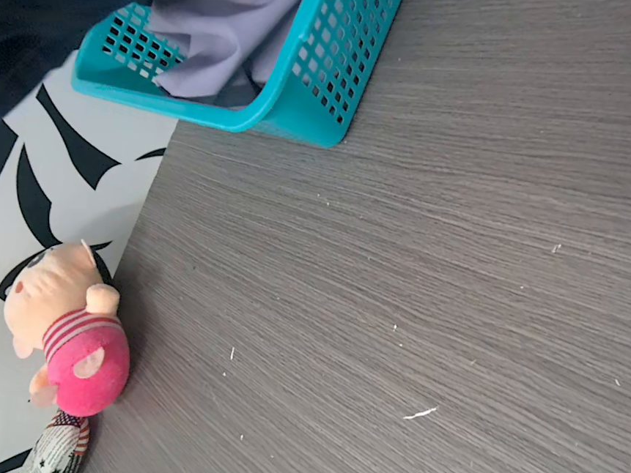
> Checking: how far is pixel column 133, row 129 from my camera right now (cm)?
Approx. 65.4 cm
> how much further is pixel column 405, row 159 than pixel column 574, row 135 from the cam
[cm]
Approx. 7.9 cm
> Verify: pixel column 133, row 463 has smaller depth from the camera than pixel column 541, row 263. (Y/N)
N
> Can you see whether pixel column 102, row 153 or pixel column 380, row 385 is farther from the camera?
Pixel column 102, row 153
